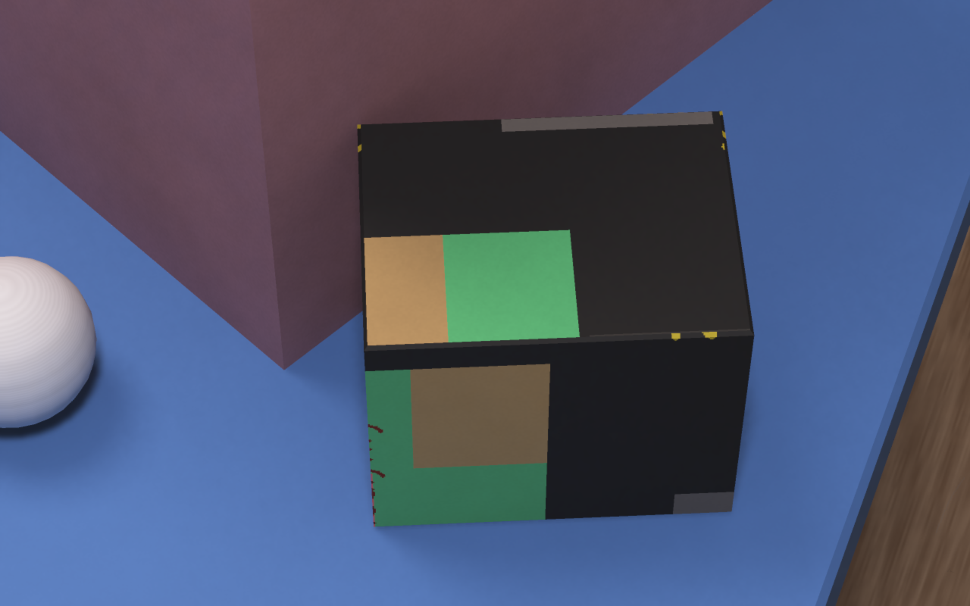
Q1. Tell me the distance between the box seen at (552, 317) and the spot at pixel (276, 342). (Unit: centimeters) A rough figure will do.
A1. around 9 cm

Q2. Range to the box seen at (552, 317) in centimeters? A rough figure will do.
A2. around 57 cm

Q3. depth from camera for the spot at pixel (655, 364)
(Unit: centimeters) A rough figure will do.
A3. around 58 cm

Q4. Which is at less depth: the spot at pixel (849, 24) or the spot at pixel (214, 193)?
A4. the spot at pixel (214, 193)

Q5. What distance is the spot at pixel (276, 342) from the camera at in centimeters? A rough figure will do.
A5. around 64 cm

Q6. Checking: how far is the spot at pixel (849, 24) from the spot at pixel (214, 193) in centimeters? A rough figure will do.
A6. around 19 cm

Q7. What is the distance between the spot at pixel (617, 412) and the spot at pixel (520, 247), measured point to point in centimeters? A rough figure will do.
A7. around 4 cm

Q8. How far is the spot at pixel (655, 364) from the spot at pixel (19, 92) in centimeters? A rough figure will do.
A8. around 19 cm

